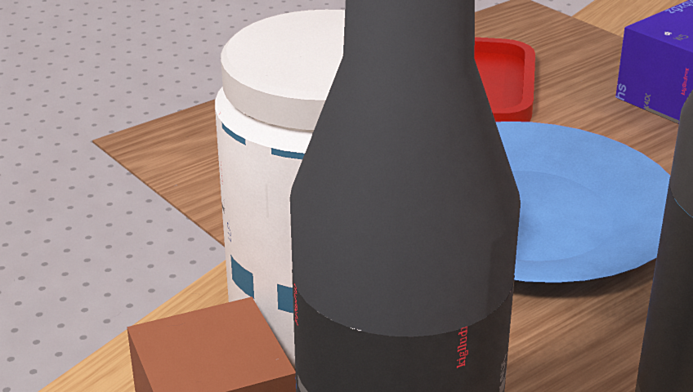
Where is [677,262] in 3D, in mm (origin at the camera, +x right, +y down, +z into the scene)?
(98, 20, 345)

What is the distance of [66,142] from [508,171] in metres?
1.786

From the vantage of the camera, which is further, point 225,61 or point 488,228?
point 225,61

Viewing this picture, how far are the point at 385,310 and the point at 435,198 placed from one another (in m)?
0.032

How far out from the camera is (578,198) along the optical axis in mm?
555

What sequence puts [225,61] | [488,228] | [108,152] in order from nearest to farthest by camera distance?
[488,228]
[225,61]
[108,152]

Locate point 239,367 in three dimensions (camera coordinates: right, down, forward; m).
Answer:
(-0.036, 0.057, 0.386)

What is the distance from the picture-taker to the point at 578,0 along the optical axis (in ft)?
8.338

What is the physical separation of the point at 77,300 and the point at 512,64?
106.2 cm

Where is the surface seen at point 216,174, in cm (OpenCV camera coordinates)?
(-6.5, -1.1, 58.3)

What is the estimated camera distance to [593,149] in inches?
22.72

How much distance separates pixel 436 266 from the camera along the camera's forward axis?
28.0 cm

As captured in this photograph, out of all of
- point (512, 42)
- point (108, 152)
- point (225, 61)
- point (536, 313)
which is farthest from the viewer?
point (512, 42)

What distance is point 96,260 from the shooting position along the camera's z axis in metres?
1.694

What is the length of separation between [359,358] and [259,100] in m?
0.116

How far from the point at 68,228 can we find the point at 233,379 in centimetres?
144.0

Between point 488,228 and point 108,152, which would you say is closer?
point 488,228

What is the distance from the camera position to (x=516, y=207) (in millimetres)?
294

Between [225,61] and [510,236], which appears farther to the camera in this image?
[225,61]

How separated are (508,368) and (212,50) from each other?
1933 millimetres

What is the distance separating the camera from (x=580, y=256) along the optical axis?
51.0cm

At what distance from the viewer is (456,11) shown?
10.41 inches

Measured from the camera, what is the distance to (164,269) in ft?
5.498
